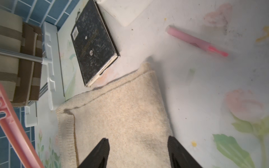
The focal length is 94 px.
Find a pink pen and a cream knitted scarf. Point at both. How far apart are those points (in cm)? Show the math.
Pink pen: pixel (194, 39), depth ≈ 16.2 cm
Cream knitted scarf: pixel (123, 109), depth ≈ 21.8 cm
Difference across the image ≈ 17.9 cm
Depth difference = 21.8 − 16.2 = 5.6 cm
Total distance = √(difference across the image² + depth difference²) = √(17.9² + 5.6²) = 18.8 cm
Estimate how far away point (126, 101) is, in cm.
21.4
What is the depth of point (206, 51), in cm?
15.5
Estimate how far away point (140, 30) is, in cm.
22.3
